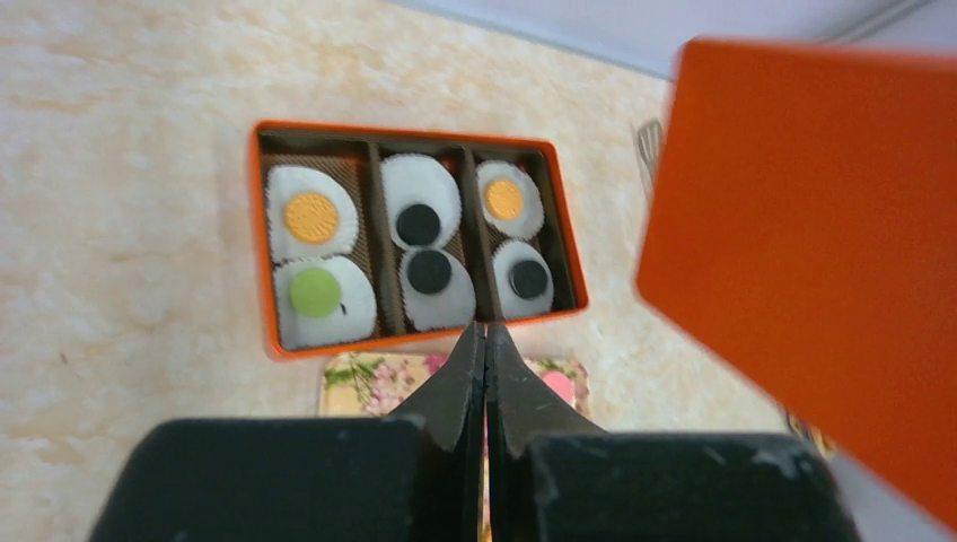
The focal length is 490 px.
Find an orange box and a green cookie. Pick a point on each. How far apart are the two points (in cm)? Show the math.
Orange box: at (336, 149), depth ~ 46.9 cm
Green cookie: at (314, 288), depth ~ 44.0 cm
Difference across the image ~ 13.3 cm
Depth difference = 46.9 - 44.0 = 2.9 cm
Distance = sqrt(difference across the image**2 + depth difference**2) = sqrt(13.3**2 + 2.9**2) = 13.6 cm
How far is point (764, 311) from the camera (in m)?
0.30
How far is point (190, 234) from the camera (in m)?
0.41
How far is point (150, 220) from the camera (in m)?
0.40
